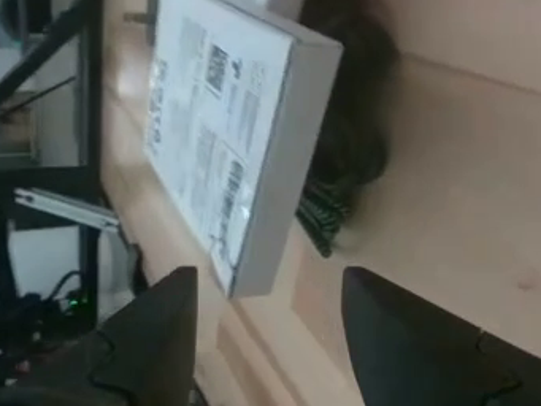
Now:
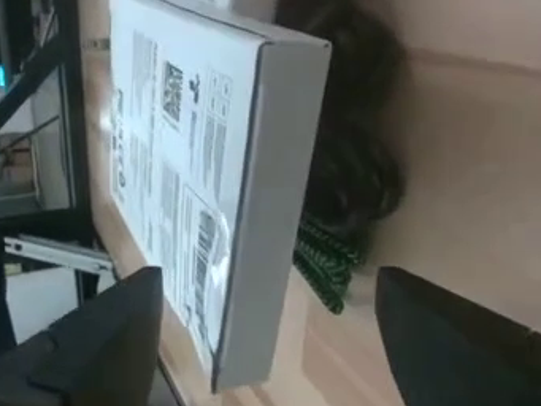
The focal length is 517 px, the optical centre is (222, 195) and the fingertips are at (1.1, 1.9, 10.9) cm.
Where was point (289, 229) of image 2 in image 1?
[296, 188]
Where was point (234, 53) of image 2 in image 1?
[270, 46]
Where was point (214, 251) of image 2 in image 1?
[241, 191]
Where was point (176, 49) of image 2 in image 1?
[223, 36]
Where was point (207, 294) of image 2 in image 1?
[231, 223]
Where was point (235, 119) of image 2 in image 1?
[267, 95]
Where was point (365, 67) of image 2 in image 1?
[367, 65]
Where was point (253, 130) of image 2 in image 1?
[280, 105]
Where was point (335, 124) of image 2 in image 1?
[338, 105]
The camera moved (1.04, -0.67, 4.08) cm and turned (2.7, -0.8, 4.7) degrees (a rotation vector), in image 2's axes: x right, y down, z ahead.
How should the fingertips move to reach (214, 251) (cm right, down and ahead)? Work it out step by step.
In image 1: (241, 191)
Lens distortion: small
Corrected for the turn = (241, 191) rotated by (-2.7, 0.8, -4.7) degrees = (249, 214)
Disparity in y = 214 - 251 = -37 px
Pixels from centre = 214 - 195 = 19 px
Depth = (focal length * move down - pixels from centre * move ahead) / disparity = (517 * (-0.67) - 19 * 4.08) / (-37) = (-346.39 - 77.52) / (-37) = -423.91 / (-37) = 11.5 cm
Right of the camera = (x - centre x) * depth / focal length = (214 - 222) * 11.5 / 517 = -0.2 cm
Down from the camera = (y - centre y) * depth / focal length = (251 - 195) * 11.5 / 517 = 1.2 cm
Offset = (right, down, depth) - fingertips = (-0.2, 1.2, 11.5) - (1.1, 1.9, 10.9) = (-1.3, -0.7, 0.6) cm
Between the fingers? maybe
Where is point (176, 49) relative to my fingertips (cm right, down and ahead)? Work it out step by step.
In image 1: (223, 36)
Lens distortion: small
Corrected for the turn = (223, 36) rotated by (-2.7, 0.8, -4.7) degrees = (218, 62)
Disparity in x = 218 - 176 = 42 px
Pixels from centre = 218 - 222 = -4 px
Depth = (focal length * move right - pixels from centre * move ahead) / disparity = (517 * 1.04 - (-4) * 4.08) / 42 = (537.68 - (-16.32)) / 42 = 554 / 42 = 13.2 cm
Right of the camera = (x - centre x) * depth / focal length = (176 - 222) * 13.2 / 517 = -1.2 cm
Down from the camera = (y - centre y) * depth / focal length = (49 - 195) * 13.2 / 517 = -3.7 cm
Offset = (right, down, depth) - fingertips = (-1.2, -3.7, 13.2) - (1.1, 1.9, 10.9) = (-2.3, -5.6, 2.3) cm
Between the fingers? no
